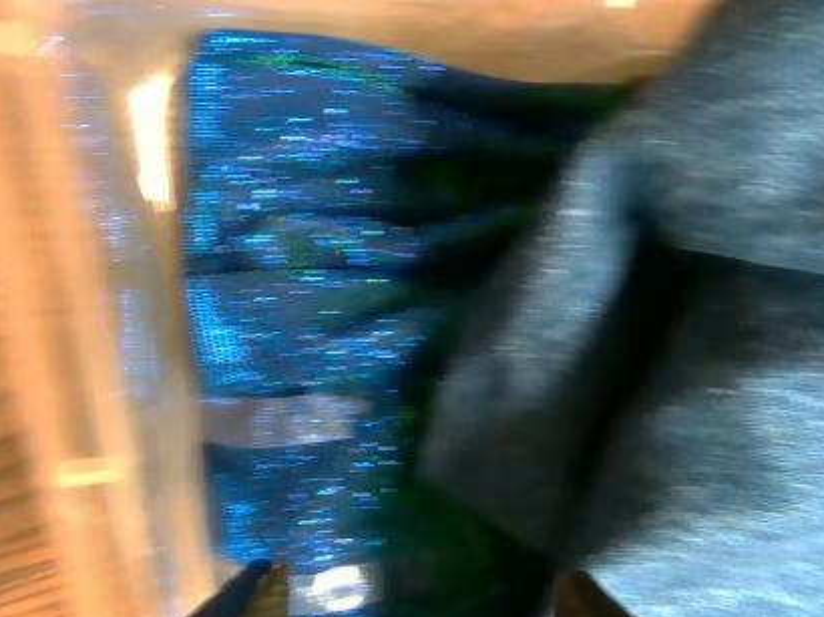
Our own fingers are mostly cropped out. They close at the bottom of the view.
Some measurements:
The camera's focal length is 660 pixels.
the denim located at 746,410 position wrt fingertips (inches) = right 1.9; up 0.9; forward 0.5
